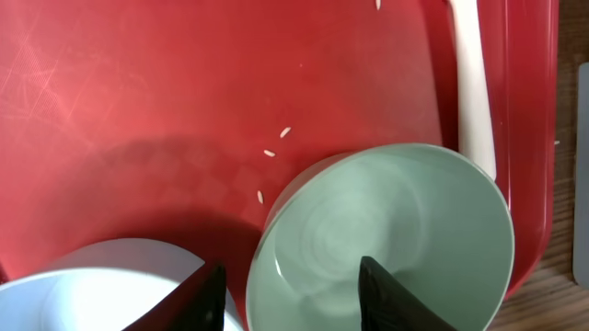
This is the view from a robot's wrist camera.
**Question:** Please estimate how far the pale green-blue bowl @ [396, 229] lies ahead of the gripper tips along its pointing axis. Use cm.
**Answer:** 6.4 cm

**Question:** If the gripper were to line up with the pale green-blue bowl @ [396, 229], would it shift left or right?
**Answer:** Right

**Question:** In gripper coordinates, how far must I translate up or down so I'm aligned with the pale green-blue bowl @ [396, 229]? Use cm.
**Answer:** Down: 3.3 cm

